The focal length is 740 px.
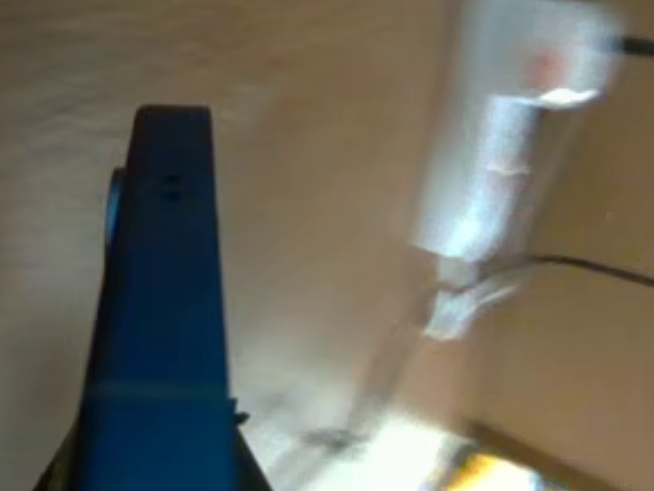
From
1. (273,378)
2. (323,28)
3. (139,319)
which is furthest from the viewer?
(273,378)

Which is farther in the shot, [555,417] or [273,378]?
[555,417]

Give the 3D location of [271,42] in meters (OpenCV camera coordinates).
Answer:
(-0.016, -0.059, 0.212)

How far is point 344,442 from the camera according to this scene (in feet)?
1.423

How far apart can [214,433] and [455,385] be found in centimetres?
69.7

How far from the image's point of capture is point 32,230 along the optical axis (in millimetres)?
146

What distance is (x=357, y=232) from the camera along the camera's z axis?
337 mm

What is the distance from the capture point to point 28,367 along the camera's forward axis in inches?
6.25

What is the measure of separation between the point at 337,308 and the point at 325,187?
0.251 feet

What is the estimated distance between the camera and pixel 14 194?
138 mm

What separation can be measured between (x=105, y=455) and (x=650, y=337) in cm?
87.1

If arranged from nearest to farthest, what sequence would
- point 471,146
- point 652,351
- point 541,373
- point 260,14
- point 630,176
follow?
1. point 260,14
2. point 471,146
3. point 630,176
4. point 652,351
5. point 541,373

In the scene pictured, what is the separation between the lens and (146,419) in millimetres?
68

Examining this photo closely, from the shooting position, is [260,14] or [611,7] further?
[611,7]

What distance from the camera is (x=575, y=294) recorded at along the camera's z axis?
34.70 inches

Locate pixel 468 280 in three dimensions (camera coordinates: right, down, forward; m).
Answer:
(0.108, 0.026, 0.622)

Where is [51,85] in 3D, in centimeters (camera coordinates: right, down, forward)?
(-5.4, -3.1, 13.7)

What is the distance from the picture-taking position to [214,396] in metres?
0.072

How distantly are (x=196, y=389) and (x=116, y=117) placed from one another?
0.102 meters

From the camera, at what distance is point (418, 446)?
678mm

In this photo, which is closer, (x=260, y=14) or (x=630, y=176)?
(x=260, y=14)

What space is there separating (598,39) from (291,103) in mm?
206

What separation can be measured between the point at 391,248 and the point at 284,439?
0.114m
